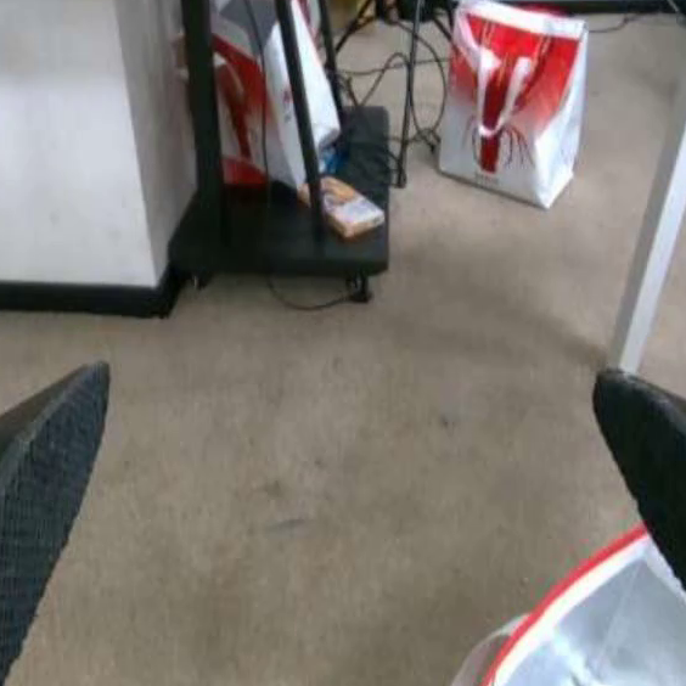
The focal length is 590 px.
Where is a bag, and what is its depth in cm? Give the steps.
Pixel: (513, 112)
Endpoints: (448, 94), (582, 112)
Size in pixels = sqrt((582 - 448)**2 + (112 - 94)**2) = 135 px
Physical size ~ 30.7 cm
Depth = focal length * physical size / size in pixels = 590 * 30.7 / 135 = 134.2 cm
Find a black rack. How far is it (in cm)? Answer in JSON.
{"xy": [254, 230], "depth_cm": 115.0}
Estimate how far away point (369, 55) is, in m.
2.191
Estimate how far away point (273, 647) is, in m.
0.656
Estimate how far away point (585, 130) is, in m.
1.690
